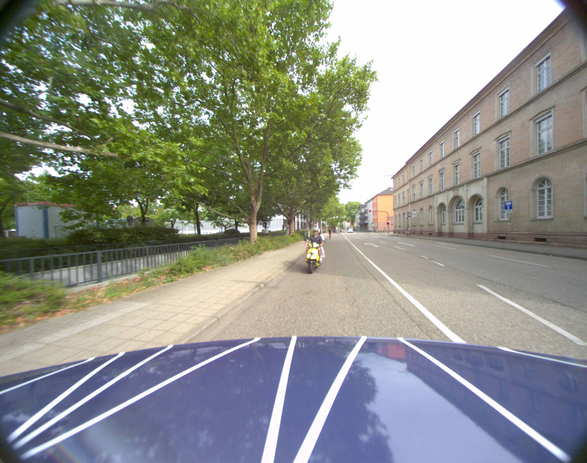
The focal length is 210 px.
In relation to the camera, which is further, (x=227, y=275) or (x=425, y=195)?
(x=425, y=195)

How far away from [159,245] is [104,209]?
3.84 meters

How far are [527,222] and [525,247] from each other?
7.71 ft

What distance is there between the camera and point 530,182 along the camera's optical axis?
14420 millimetres

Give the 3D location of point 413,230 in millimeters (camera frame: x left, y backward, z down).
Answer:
(-21142, -36711, -583)

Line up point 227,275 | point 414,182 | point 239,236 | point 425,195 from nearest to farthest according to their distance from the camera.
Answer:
point 227,275, point 239,236, point 425,195, point 414,182

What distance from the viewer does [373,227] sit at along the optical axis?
78011 millimetres

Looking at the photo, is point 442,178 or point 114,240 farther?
point 442,178

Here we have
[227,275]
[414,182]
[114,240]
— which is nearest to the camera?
[227,275]

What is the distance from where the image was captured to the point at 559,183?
12.5 metres

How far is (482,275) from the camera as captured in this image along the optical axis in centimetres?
688

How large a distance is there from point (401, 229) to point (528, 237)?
30929mm

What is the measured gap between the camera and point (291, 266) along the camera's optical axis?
359 inches

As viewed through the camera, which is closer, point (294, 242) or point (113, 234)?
point (113, 234)

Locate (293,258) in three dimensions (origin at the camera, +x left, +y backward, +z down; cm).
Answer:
(6, -1160, 141)

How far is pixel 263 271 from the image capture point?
8.14 meters

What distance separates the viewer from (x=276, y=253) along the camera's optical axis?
45.4 ft

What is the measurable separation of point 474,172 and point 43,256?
31.6 m

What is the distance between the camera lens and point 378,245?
18.6 meters

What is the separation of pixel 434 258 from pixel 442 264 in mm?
2065

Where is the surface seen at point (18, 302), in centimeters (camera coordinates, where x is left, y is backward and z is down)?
(474, -354, 118)

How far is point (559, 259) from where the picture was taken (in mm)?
9935

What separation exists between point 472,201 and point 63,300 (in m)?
28.5
